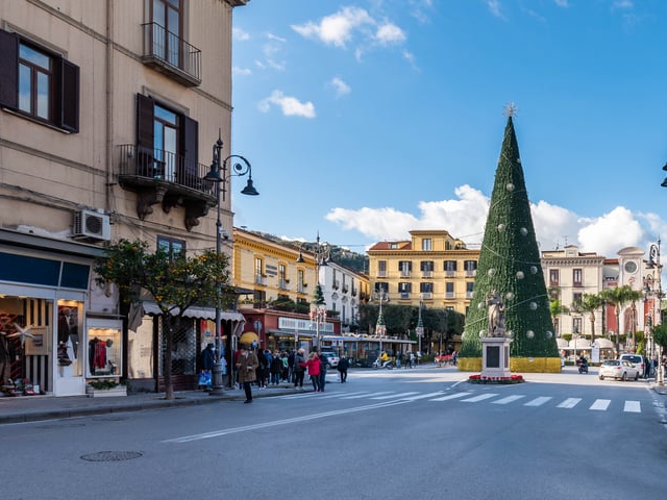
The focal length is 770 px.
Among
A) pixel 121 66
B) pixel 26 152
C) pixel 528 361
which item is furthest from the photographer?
pixel 528 361

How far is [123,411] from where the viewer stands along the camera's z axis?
62.1 feet

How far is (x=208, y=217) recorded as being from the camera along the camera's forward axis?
91.8ft

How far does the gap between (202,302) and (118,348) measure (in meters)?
3.08

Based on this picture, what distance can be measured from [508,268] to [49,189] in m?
38.9

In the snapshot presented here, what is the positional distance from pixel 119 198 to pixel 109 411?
7.25 meters

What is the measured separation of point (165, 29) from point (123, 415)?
1323 cm

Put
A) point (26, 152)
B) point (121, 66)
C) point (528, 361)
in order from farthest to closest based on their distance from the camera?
point (528, 361) > point (121, 66) > point (26, 152)

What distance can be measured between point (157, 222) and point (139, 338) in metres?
3.73

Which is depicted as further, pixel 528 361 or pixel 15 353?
pixel 528 361

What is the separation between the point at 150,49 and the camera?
24.2 meters

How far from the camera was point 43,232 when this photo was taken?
66.5ft

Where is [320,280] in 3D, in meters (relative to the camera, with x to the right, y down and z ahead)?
(-1.29, 3.06, 76.55)

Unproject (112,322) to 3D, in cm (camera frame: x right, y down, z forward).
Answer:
(-661, 216, 2323)

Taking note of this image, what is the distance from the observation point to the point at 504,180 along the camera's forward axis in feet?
182

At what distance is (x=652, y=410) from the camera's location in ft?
73.3

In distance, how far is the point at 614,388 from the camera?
116ft

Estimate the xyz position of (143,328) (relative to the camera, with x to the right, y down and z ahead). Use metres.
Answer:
(-6.04, 2.50, 24.67)

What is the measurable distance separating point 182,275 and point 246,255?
37.0m

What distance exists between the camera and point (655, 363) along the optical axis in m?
54.7

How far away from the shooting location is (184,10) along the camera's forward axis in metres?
26.3

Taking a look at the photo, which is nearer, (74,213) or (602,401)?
(74,213)

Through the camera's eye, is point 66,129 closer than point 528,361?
Yes
